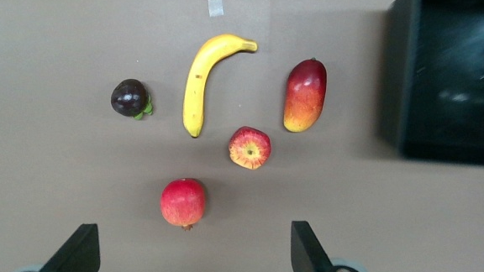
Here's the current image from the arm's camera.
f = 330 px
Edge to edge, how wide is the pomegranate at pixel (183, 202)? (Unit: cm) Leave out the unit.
7.5

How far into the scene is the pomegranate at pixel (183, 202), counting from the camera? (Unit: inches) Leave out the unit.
20.7

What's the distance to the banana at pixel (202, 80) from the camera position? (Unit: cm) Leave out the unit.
53.2

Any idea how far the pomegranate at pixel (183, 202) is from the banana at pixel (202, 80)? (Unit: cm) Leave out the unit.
20.1

